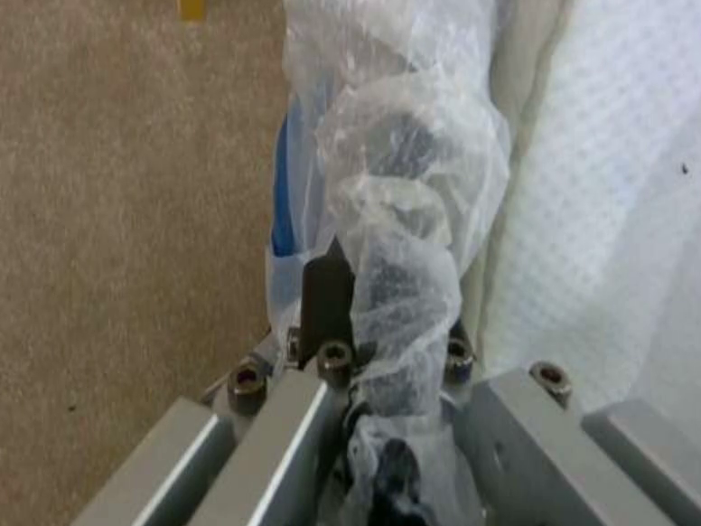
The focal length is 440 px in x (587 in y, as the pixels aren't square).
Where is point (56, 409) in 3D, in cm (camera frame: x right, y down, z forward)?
(-24.0, 9.0, 34.3)

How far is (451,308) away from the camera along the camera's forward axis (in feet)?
0.34

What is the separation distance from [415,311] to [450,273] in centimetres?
1.1

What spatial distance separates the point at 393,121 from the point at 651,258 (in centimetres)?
9.8

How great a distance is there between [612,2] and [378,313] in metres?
0.08

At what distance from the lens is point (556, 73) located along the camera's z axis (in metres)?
0.11

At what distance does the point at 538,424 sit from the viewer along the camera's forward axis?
8.0 cm

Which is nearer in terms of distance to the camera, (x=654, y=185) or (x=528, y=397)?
(x=528, y=397)

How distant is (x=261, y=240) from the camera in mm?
433

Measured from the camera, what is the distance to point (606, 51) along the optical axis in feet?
0.38

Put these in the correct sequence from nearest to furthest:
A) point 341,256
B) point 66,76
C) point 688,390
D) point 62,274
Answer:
point 341,256, point 688,390, point 62,274, point 66,76

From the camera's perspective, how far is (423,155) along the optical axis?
105mm

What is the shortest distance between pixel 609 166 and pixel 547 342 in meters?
0.04

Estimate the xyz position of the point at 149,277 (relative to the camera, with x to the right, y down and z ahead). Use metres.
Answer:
(-0.183, 0.010, 0.390)

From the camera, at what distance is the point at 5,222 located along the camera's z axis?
360 millimetres

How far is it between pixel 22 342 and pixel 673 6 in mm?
433

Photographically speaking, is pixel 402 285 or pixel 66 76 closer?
pixel 402 285

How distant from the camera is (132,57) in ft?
1.41

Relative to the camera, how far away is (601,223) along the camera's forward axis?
134 millimetres

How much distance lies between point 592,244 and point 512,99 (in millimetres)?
43

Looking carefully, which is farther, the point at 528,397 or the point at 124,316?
the point at 124,316

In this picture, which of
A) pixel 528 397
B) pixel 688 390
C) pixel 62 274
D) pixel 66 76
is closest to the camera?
pixel 528 397

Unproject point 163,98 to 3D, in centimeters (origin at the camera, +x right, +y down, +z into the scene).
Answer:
(-19.0, -12.6, 43.2)
